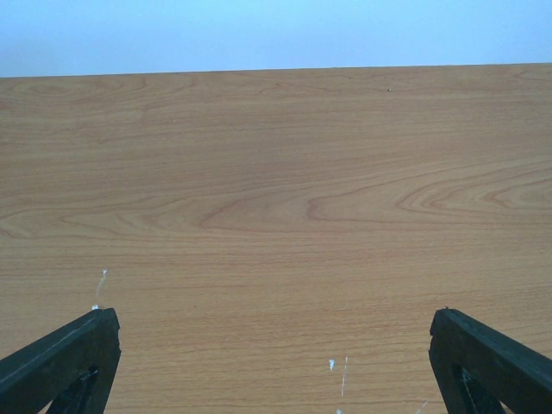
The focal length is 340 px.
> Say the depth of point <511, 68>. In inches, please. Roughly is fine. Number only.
17
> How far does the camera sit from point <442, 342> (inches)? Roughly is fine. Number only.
3
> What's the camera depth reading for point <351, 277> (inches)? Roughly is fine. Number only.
12
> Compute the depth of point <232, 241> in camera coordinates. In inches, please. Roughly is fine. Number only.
13
